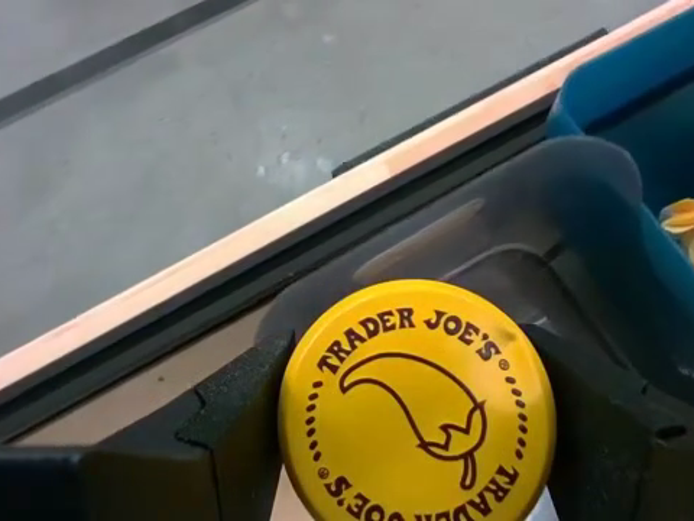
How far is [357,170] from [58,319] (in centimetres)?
115.8

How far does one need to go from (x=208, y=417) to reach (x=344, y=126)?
3.888ft

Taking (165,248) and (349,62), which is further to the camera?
(349,62)

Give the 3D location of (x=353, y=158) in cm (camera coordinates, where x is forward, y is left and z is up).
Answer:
(116.2, -1.7, 25.1)

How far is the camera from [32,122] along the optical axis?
133.3 centimetres

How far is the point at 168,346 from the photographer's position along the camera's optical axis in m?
0.218

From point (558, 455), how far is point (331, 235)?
15.7cm

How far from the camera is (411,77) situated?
121.8cm

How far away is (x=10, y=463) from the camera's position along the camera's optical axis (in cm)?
3.6

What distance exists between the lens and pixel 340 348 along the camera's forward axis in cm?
8.1

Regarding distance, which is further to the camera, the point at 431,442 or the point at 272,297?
the point at 272,297

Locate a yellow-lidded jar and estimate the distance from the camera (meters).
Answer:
(418, 398), 0.078 meters

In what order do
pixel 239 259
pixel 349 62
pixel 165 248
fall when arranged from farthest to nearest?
pixel 349 62 → pixel 165 248 → pixel 239 259

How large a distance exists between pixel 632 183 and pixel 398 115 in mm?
1086

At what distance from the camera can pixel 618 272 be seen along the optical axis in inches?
7.18

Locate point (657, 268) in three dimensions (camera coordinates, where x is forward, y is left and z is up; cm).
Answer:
(15.9, -10.8, -0.3)

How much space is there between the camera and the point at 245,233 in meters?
0.230

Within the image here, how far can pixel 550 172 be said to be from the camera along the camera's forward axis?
0.168m
